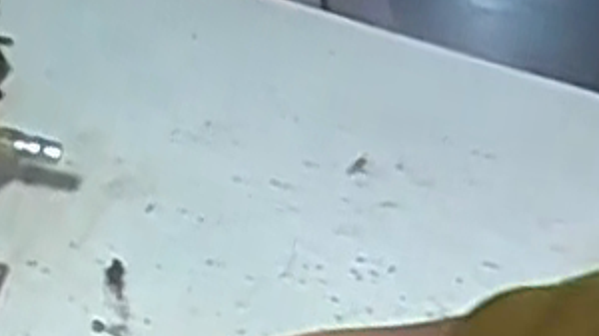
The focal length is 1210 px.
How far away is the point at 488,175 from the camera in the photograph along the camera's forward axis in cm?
70.2

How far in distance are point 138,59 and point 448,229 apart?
0.30 m

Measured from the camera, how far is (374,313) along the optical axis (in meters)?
0.61

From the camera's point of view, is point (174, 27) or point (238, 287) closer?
point (238, 287)

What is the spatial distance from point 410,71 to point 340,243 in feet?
0.55

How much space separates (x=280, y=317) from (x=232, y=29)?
0.29 metres

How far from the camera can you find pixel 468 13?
2463 millimetres

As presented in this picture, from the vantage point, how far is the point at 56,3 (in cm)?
86.9

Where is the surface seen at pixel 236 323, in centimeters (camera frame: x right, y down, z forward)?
(-3.0, 7.5, 58.1)

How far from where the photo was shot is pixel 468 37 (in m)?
2.49

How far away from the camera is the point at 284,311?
1.956 feet

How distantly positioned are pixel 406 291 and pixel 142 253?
13.6cm

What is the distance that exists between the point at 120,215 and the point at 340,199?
127mm

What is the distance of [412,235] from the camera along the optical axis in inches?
26.00

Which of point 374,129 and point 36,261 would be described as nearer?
point 36,261

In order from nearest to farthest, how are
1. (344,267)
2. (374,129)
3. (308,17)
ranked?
(344,267), (374,129), (308,17)

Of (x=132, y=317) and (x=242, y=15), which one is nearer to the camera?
(x=132, y=317)

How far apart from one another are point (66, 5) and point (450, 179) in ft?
1.07

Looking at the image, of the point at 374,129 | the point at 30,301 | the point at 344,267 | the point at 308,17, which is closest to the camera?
the point at 30,301

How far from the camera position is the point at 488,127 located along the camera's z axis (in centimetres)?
72.7

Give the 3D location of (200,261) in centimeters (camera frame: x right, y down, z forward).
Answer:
(-5.0, 4.7, 61.4)

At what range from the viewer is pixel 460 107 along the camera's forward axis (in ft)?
2.42

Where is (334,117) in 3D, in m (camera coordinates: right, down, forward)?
(0.021, -0.030, 0.733)
